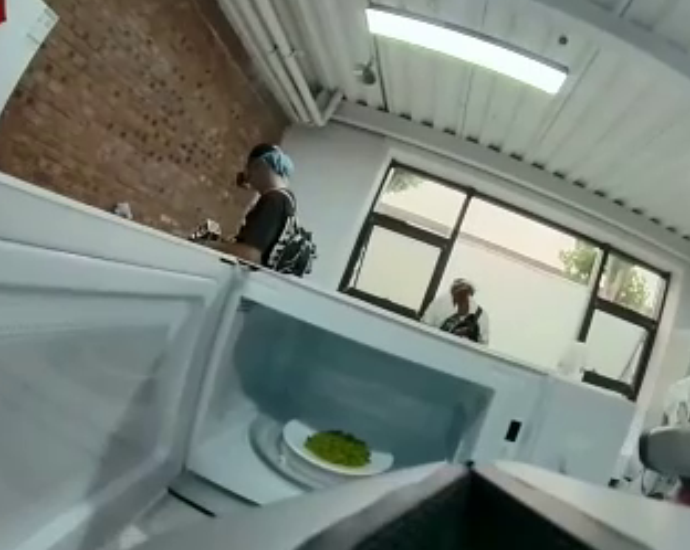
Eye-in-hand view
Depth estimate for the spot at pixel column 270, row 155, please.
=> 155.6 centimeters.
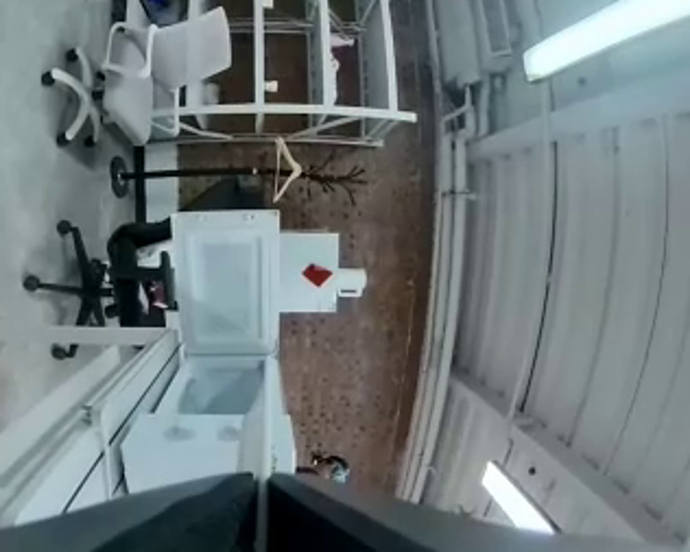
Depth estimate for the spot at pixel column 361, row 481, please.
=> 273.3 centimeters.
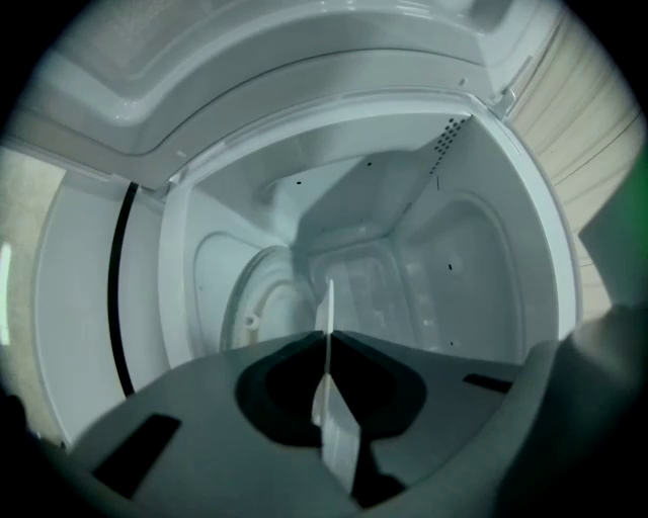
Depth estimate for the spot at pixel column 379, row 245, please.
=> 27.9 centimeters.
